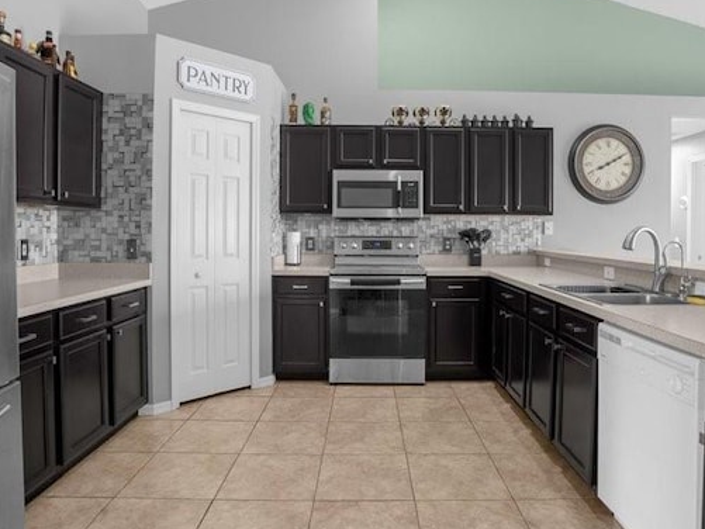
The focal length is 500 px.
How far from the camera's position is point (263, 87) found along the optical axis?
13.2 ft

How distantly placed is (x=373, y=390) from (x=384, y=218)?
5.25 ft

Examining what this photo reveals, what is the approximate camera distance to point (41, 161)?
2.87 m

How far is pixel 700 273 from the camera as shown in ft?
8.05

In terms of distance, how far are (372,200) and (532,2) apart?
117 inches

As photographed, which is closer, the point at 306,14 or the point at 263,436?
the point at 263,436

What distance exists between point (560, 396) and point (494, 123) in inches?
111

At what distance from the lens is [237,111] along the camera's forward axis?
3828 mm

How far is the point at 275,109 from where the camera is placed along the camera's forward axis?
169 inches

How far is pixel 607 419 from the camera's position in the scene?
6.94 feet

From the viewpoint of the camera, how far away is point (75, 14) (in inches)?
149

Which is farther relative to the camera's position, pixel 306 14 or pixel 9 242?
pixel 306 14

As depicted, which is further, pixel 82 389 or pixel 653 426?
pixel 82 389

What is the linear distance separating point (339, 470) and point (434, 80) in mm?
3962

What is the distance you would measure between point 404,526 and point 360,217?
284 centimetres

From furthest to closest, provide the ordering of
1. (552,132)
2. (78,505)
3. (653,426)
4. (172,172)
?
(552,132)
(172,172)
(78,505)
(653,426)

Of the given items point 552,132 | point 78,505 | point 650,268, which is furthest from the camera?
point 552,132

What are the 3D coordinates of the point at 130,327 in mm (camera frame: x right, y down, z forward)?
(-1438, 403, 3299)

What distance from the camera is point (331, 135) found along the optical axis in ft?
14.8

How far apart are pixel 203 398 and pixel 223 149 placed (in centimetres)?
190

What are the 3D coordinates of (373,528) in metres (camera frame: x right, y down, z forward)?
(0.10, 1.14, 2.17)

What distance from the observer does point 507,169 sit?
4.53 metres

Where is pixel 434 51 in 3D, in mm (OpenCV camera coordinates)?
(864, -2244, 5125)
